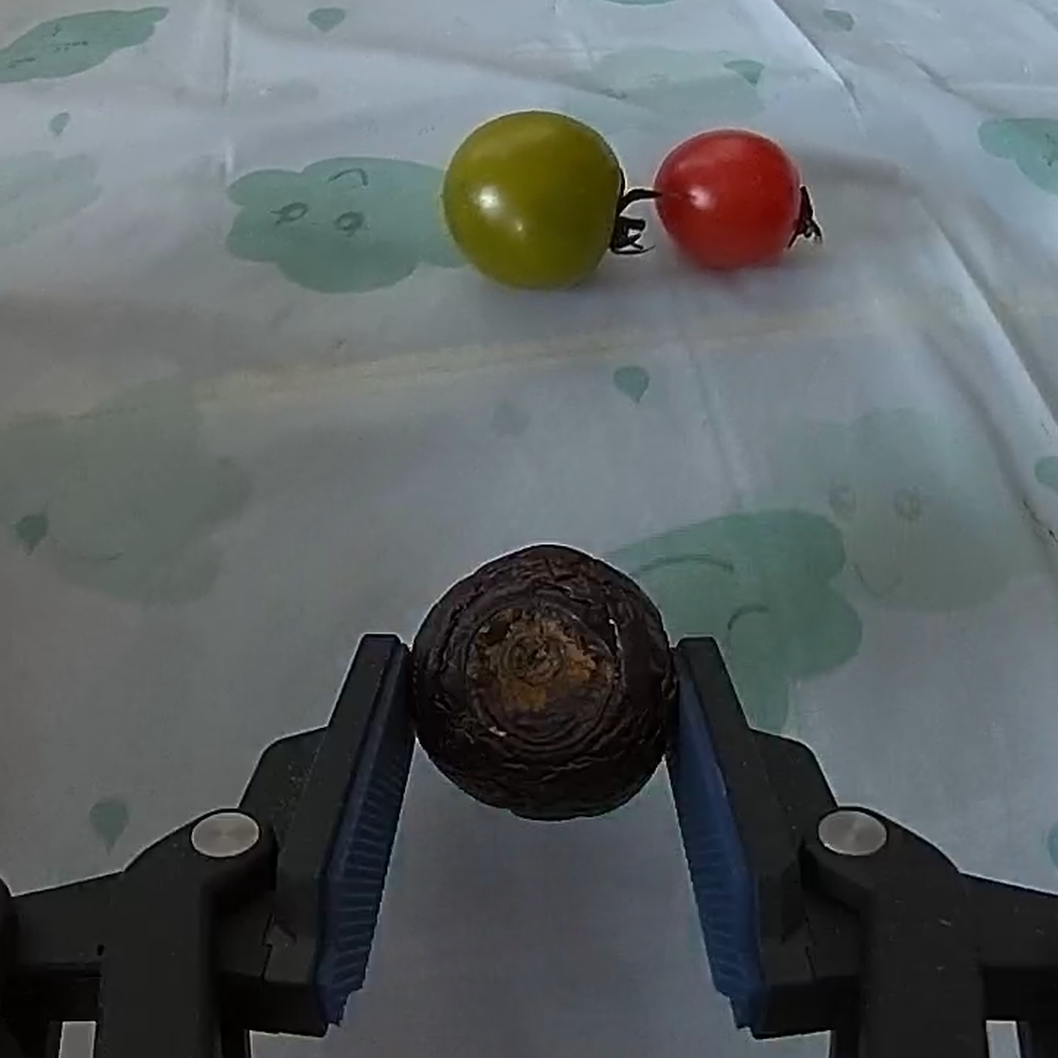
Of the red tomato at (730, 192) or the dark wrinkled round fruit at (542, 677), which would a right-moving sweep hit last?
[a] the dark wrinkled round fruit
[b] the red tomato
Answer:
[b]
Say the red tomato at (730, 192) is blown rightward. Does it drift toward the edge or the middle of the image?
[a] the middle
[b] the edge
Answer:
[b]
For an observer way out past the red tomato at (730, 192) and the dark wrinkled round fruit at (542, 677), facing the camera, which would be the foreground object, the red tomato at (730, 192) or the dark wrinkled round fruit at (542, 677)?
[a] the red tomato
[b] the dark wrinkled round fruit
Answer:
[a]
